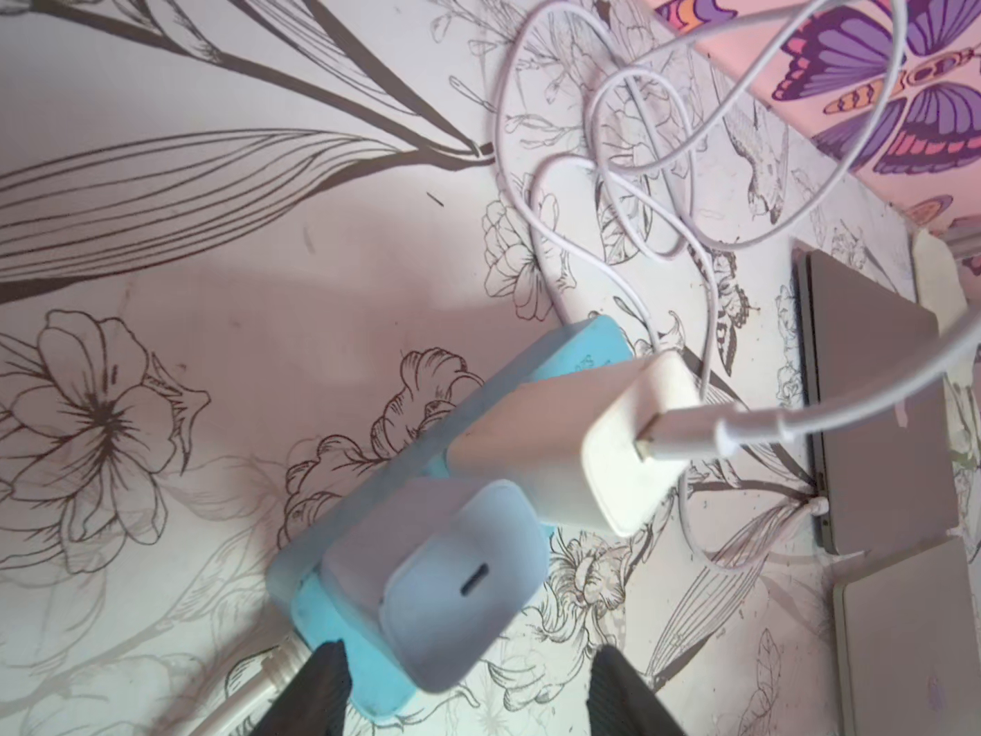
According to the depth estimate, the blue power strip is 0.185m from the camera.
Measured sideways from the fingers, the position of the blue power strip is 0.046m right.
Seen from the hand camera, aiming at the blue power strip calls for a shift up.
